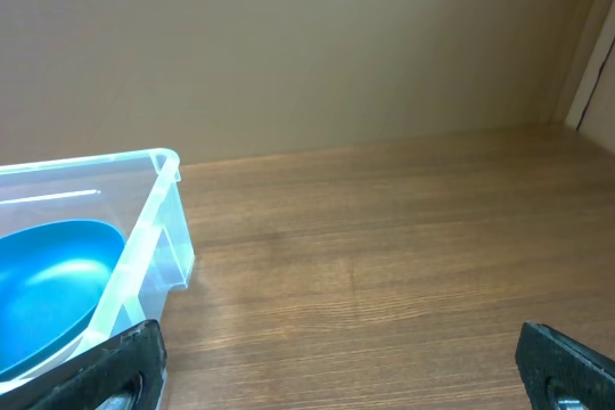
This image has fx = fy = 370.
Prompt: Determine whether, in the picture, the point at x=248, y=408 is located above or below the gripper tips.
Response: In the picture, the point at x=248, y=408 is below the gripper tips.

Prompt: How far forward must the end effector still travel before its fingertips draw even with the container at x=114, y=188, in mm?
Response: Still 312 mm.

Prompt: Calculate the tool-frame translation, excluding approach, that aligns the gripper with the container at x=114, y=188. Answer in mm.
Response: Move the gripper 269 mm left and 86 mm down.

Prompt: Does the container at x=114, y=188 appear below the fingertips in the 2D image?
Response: No.

